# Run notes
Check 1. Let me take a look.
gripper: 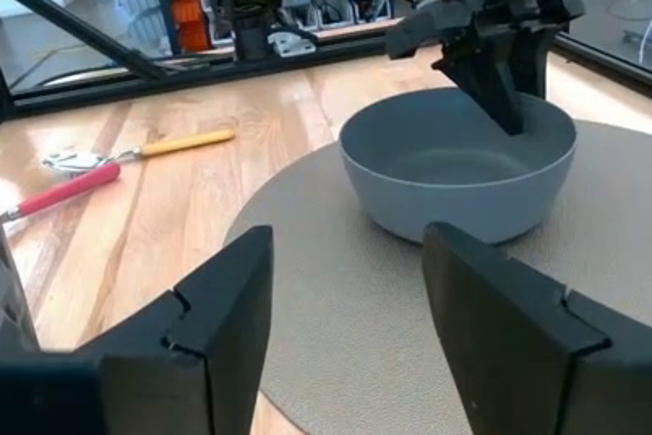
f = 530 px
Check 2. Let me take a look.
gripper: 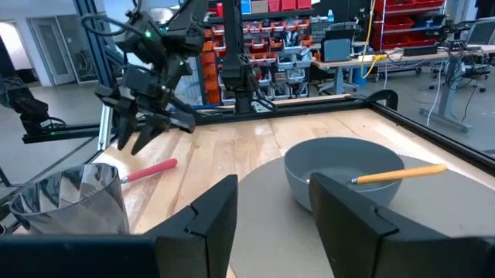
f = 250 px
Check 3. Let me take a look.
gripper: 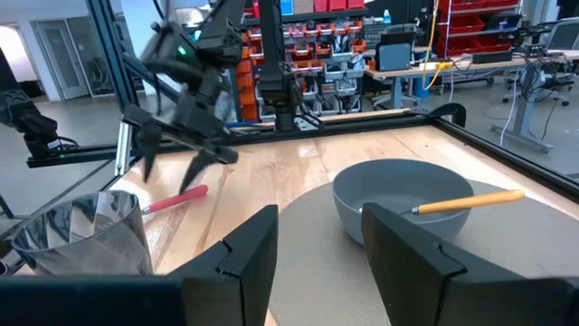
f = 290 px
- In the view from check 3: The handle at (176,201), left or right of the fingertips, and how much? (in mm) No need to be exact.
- Around 197 millimetres to the left.
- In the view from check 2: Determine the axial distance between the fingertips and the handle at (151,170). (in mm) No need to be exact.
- 331 millimetres forward.
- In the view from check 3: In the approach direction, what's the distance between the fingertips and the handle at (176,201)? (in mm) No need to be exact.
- 329 millimetres or so.
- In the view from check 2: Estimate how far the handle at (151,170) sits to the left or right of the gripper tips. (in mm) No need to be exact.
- 196 millimetres to the left to line up with the handle at (151,170).
